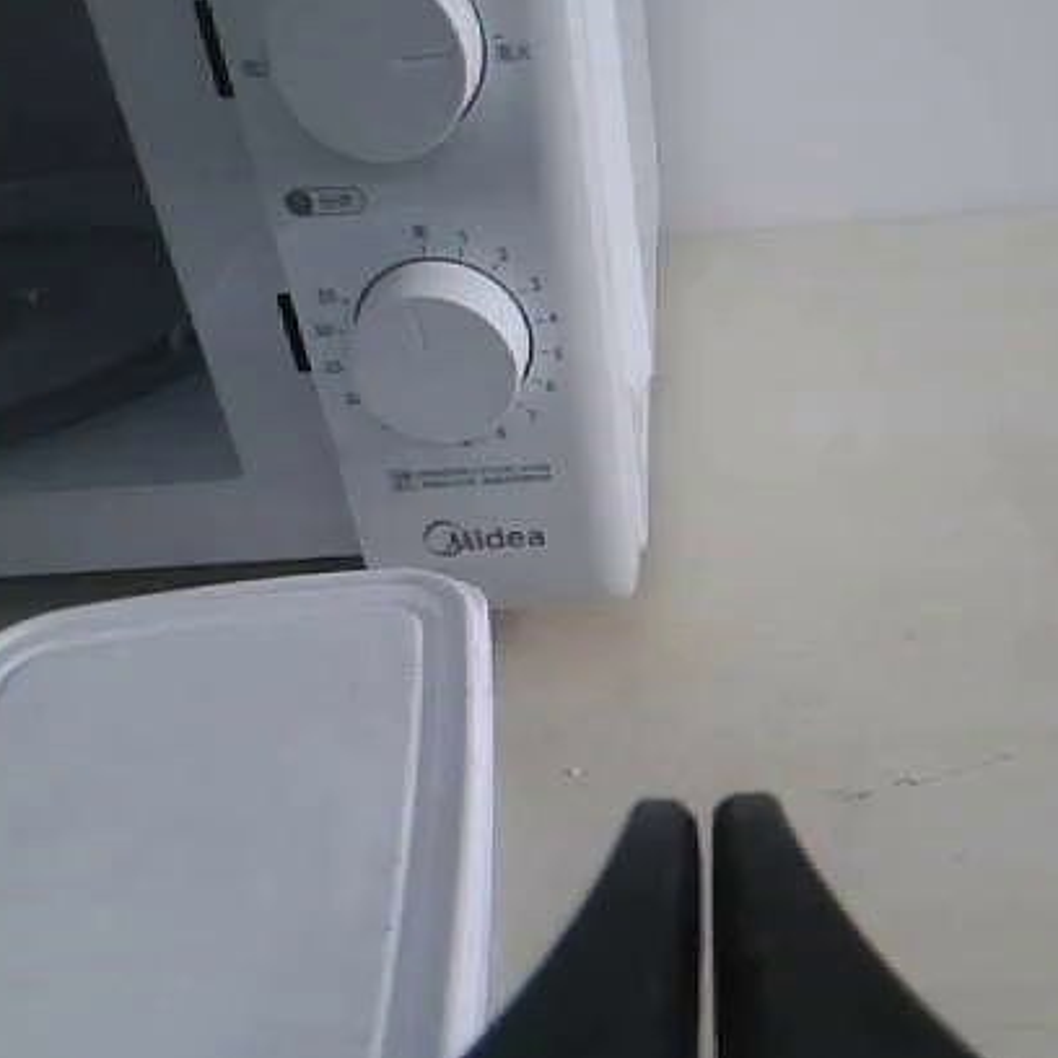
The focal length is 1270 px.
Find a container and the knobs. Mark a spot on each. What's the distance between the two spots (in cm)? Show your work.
Container: pixel (172, 862), depth ~ 27.2 cm
Knobs: pixel (442, 348), depth ~ 32.5 cm
Gap across the image ~ 12.6 cm
Depth gap = 32.5 - 27.2 = 5.3 cm
Total distance = sqrt(gap across the image**2 + depth gap**2) = sqrt(12.6**2 + 5.3**2) = 13.7 cm
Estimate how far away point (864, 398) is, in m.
0.531
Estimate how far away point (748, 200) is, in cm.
67.0
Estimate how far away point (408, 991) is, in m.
0.242
